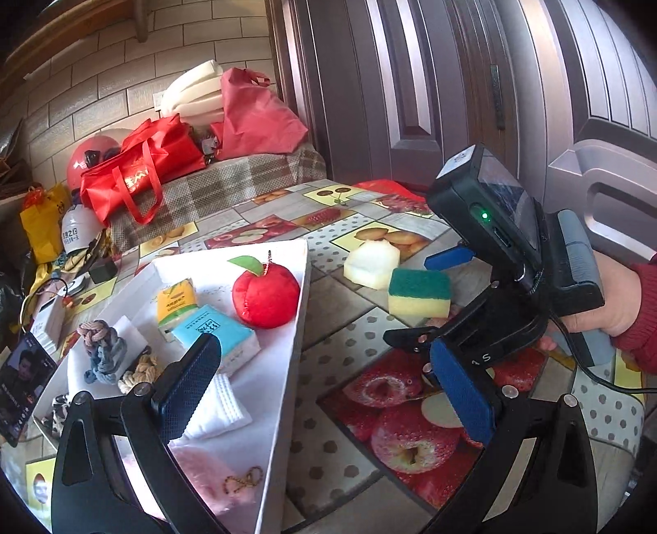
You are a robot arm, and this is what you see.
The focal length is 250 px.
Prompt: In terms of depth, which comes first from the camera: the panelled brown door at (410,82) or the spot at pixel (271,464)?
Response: spot at pixel (271,464)

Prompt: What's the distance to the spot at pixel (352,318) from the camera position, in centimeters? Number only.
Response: 23.7

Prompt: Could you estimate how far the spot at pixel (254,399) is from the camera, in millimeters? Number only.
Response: 165

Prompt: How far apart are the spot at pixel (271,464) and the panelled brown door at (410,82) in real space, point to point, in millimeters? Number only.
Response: 890

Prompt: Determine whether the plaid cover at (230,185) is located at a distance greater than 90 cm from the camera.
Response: no

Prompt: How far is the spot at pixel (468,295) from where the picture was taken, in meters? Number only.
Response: 0.231

